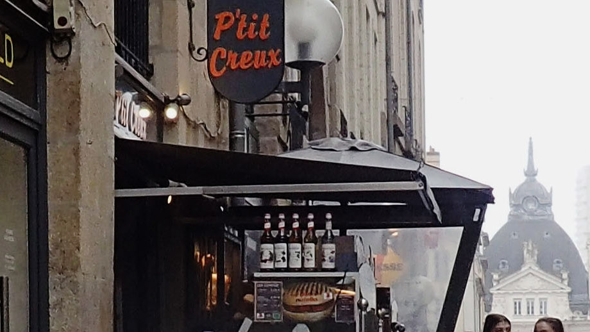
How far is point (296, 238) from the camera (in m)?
9.297
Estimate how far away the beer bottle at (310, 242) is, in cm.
932.0
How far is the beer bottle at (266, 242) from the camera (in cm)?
938.3
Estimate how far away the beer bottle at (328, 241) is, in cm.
928.9
